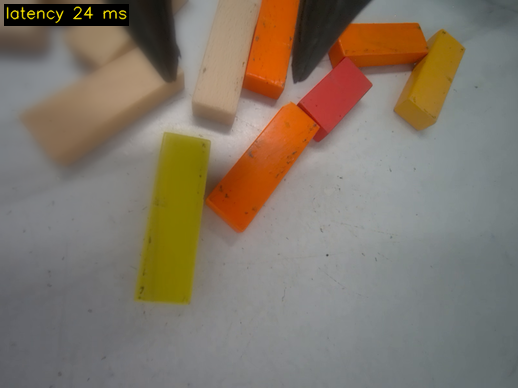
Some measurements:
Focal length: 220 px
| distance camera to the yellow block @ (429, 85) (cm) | 18 |
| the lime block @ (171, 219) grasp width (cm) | 3 |
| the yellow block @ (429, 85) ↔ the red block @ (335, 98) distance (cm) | 9 |
